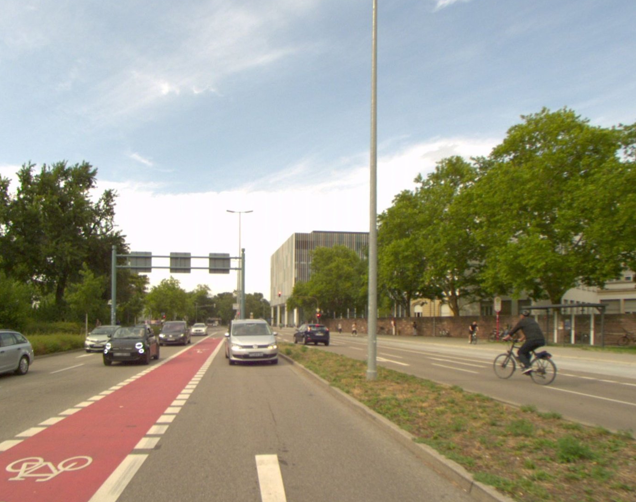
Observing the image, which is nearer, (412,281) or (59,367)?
(59,367)

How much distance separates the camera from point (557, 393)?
1088 centimetres

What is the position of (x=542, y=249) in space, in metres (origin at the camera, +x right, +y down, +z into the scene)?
(15.35, 0.23, 33.51)

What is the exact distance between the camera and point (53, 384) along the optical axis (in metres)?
10.3

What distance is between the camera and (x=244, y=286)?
35294 millimetres

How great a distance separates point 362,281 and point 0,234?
1521 inches

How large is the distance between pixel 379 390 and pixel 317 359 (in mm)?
7563

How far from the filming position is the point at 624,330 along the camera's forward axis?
3300cm

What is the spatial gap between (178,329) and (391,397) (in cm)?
2126

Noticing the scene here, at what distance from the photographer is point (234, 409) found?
776 cm

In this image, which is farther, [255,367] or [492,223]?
[492,223]

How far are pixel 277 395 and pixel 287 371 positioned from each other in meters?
4.48

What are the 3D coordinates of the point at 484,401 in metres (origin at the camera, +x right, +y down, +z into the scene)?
(3.36, 3.13, 9.03)

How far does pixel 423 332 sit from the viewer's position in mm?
49815

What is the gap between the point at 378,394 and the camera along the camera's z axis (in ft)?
29.6

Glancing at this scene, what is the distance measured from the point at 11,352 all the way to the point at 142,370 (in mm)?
4321

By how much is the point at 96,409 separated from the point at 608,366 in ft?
66.2

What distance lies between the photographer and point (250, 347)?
14.3 m

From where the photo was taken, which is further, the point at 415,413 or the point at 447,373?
the point at 447,373

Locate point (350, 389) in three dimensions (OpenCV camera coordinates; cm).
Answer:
(73, 325, 984)

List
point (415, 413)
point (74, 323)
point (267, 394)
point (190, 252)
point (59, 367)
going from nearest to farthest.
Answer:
1. point (415, 413)
2. point (267, 394)
3. point (59, 367)
4. point (190, 252)
5. point (74, 323)

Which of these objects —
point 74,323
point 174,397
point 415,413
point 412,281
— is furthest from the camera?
point 412,281

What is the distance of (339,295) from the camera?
2977 inches
